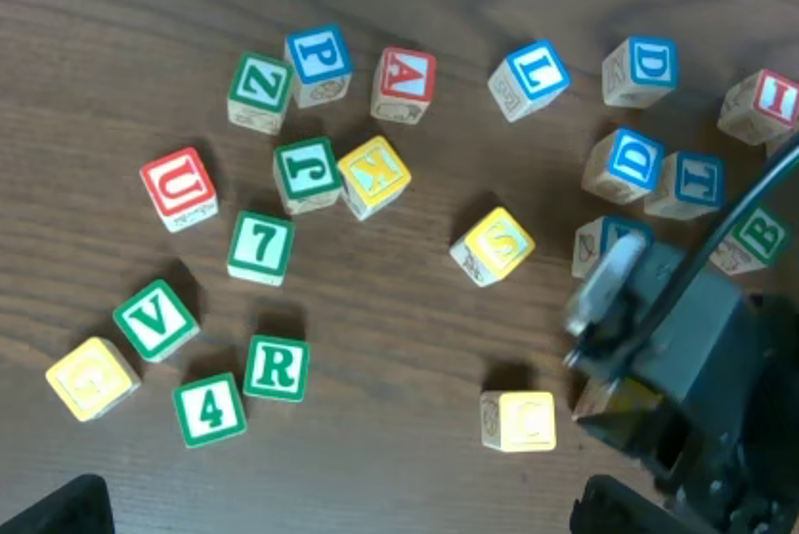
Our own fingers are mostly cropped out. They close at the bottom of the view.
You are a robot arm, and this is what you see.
Depth of the yellow block at [375, 173] from the viewer? Roughly is fine. Write numbers in words.
Thirty-three centimetres.
Question for the scene: gripper goes 29 centimetres ahead in its facing direction — is the yellow cube at [94, 379] still beyond it? Return a boolean.
False
If you want to line up with the yellow cube at [94, 379], is it a left or a right move?
Left.
To grab the yellow block at [375, 173], do I steer left or right?
Right.
